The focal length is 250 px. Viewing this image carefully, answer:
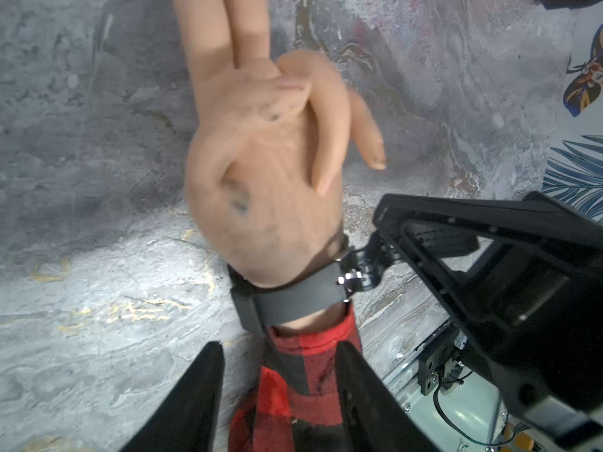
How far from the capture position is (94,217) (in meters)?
0.110

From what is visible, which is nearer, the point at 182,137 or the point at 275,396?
the point at 182,137

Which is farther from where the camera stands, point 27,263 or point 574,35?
point 574,35

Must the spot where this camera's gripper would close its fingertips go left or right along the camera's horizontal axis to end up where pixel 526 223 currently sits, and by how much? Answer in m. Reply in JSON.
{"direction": "right", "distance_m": 0.104}

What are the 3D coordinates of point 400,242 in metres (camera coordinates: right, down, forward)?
(0.054, 0.008, 0.147)

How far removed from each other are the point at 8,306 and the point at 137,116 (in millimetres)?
95

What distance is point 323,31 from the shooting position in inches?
5.99

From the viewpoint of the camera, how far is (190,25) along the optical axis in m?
0.088

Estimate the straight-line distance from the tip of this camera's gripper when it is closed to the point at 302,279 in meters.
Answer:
0.033

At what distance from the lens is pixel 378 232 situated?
149mm

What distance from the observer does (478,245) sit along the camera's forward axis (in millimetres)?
140

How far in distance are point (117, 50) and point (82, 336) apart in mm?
128

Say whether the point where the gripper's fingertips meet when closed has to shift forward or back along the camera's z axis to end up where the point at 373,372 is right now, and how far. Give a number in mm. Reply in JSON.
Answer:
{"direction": "back", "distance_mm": 17}

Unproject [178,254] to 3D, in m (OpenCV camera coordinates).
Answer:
(-0.069, 0.015, 0.137)

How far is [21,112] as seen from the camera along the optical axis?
8.7cm

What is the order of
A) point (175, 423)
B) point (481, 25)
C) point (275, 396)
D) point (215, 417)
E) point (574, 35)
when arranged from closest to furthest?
point (175, 423), point (215, 417), point (275, 396), point (481, 25), point (574, 35)

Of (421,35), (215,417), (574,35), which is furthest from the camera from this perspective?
(574,35)

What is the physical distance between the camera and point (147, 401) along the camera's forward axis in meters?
0.149

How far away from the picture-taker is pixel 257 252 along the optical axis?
0.106m

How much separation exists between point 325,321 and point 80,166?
13.4 cm

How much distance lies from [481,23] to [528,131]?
0.205 metres

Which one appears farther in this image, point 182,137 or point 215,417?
point 182,137

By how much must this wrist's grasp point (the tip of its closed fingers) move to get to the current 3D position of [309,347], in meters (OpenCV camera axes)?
(0.012, 0.012, 0.037)

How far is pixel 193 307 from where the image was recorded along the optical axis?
15.0 centimetres

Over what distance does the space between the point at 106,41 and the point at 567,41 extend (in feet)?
1.850

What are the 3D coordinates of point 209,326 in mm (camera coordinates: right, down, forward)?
(-60, 60, 160)

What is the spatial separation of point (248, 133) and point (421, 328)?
339 millimetres
